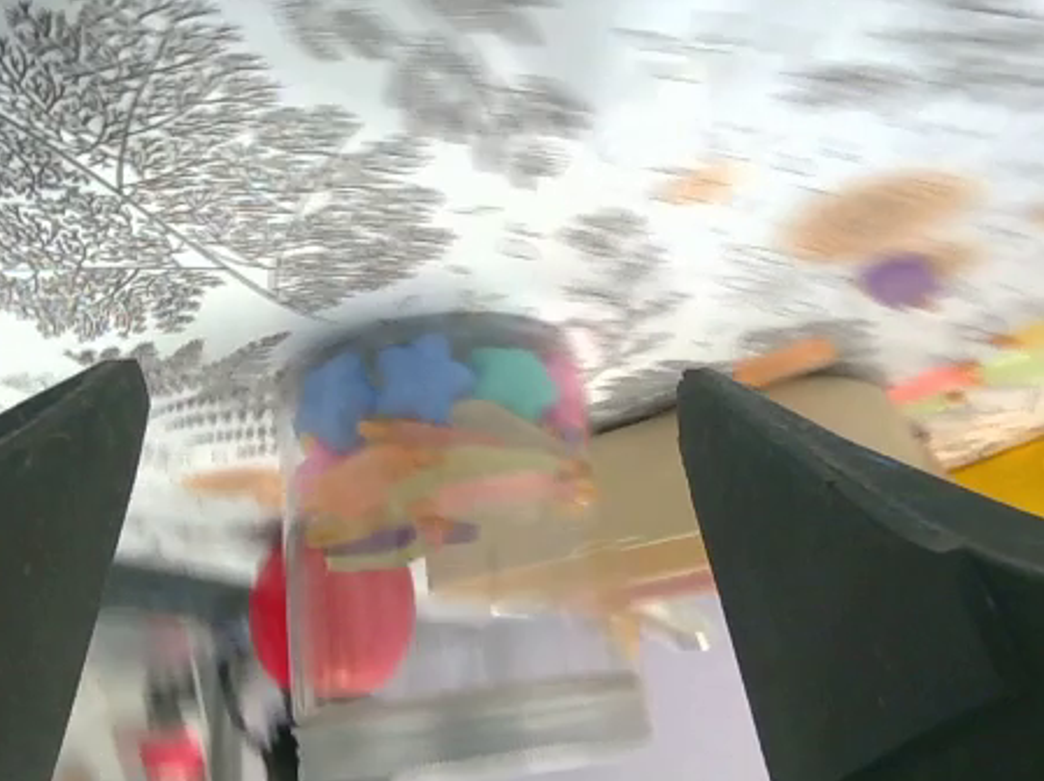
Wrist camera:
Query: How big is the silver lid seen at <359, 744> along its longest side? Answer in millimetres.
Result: 84mm
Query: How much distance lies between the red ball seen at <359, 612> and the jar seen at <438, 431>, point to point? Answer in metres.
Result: 0.047m
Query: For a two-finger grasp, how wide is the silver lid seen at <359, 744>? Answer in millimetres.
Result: 17mm
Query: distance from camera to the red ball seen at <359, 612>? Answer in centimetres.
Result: 21.7cm
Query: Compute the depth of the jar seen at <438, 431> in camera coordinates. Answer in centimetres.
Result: 22.1cm
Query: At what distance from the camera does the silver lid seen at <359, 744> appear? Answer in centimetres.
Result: 20.9cm
